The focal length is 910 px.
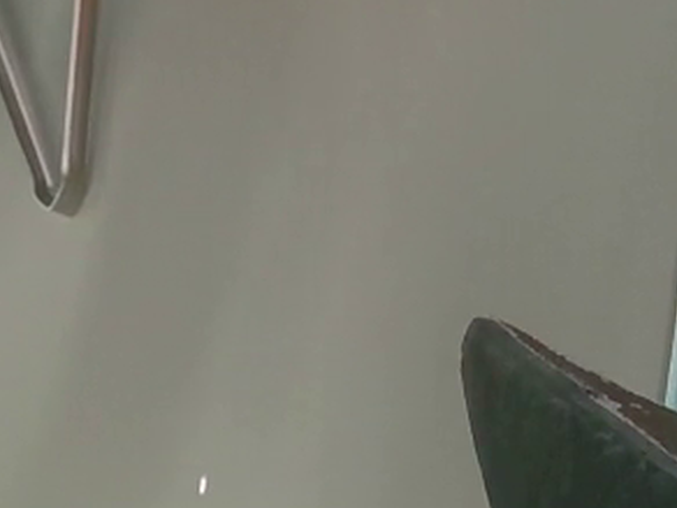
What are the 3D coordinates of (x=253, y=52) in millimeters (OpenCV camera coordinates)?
(-47, -112, 501)

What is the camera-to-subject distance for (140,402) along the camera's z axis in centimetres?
48.3

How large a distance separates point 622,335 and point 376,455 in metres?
0.12

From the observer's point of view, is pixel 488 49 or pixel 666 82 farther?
pixel 488 49

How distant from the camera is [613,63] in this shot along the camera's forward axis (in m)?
0.42

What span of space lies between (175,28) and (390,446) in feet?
0.89

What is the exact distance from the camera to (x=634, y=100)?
41.7 cm

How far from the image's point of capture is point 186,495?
0.46m

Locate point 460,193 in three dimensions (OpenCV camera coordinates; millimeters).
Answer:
(56, -29, 438)

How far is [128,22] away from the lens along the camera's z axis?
0.54m

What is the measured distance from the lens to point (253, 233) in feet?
1.56

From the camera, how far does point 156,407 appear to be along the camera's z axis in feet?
1.57

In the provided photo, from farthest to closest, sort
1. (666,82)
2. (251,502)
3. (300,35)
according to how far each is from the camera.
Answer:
(300,35) → (251,502) → (666,82)

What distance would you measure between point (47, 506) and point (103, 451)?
0.05 meters

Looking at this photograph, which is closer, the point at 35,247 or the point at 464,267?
the point at 464,267

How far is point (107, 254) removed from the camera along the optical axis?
0.51 m

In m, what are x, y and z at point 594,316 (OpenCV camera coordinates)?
(0.107, 0.026, 0.405)

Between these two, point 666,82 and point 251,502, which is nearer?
point 666,82

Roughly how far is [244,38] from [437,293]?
18.5cm

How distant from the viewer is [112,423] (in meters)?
0.49

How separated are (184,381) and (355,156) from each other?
0.15 m

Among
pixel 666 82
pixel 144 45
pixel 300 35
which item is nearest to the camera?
pixel 666 82

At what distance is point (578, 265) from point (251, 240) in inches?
6.40
